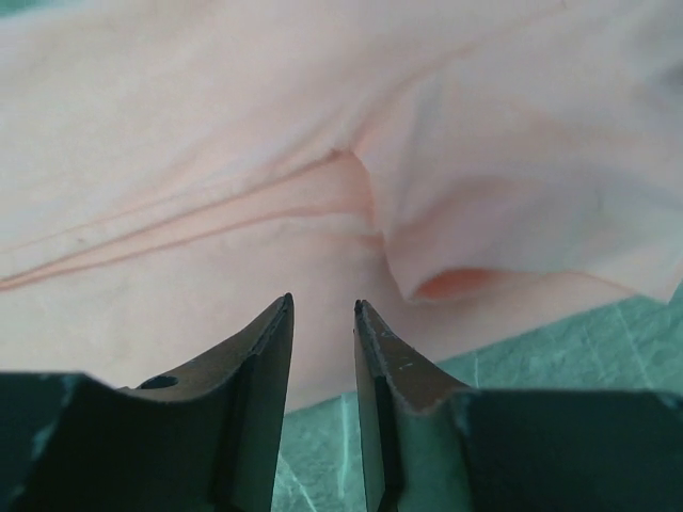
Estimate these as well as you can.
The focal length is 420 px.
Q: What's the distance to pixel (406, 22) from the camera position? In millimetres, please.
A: 207 millimetres
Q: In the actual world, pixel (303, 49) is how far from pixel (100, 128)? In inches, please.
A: 4.2 inches
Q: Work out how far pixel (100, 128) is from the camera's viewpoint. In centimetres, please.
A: 20.1 centimetres
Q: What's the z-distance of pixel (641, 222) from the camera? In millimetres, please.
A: 230 millimetres
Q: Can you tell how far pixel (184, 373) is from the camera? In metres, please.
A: 0.080 metres
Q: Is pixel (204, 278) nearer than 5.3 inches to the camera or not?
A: no
